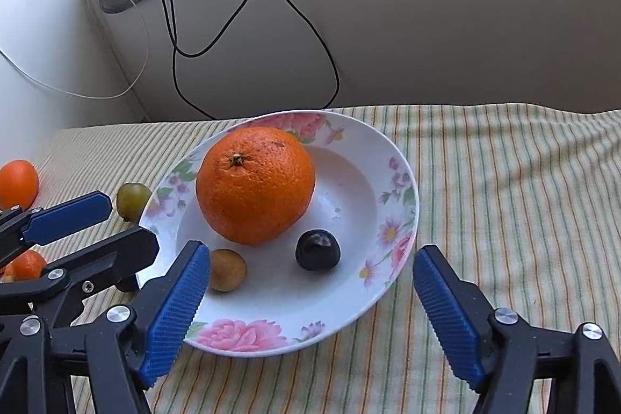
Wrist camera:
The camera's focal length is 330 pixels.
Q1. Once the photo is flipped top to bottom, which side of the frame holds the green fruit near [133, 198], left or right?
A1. left

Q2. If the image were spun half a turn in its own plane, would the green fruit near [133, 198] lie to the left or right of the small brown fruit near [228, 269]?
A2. right

